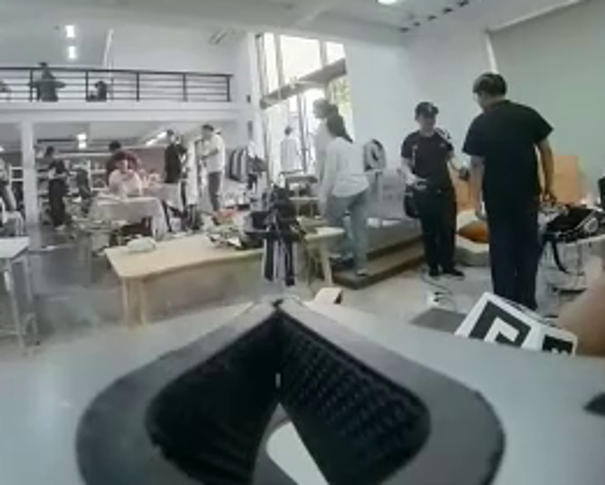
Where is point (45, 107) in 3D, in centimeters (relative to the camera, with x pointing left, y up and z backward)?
(396.2, 180.4, -422.6)

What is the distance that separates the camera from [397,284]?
3.62m

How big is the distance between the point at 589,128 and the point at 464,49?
1733 millimetres

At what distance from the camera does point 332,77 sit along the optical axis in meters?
4.95

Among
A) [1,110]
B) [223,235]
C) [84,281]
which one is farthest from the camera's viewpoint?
[1,110]

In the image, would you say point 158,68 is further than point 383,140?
No

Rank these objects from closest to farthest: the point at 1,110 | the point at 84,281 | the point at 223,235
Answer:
the point at 223,235, the point at 84,281, the point at 1,110

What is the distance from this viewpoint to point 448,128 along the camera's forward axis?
4.29 meters

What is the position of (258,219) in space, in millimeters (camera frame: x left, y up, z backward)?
(284, 144, -2282)

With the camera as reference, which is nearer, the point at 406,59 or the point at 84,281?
the point at 84,281

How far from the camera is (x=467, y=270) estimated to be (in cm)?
363.3

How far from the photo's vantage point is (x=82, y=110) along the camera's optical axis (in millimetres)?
4345

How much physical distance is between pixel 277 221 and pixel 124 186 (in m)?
2.69

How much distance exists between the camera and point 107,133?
15.397ft

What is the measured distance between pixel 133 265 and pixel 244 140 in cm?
403.9

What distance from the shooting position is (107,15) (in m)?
2.22

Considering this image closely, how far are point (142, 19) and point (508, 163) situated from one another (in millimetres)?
3182

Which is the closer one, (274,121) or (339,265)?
(339,265)

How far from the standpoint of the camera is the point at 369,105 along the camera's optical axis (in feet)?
16.79

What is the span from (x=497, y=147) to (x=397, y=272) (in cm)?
203.8

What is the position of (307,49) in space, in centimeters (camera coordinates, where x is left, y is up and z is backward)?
(-12.5, 303.8, -498.7)

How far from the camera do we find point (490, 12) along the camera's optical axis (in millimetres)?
3247

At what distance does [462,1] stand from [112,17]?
12.898 ft
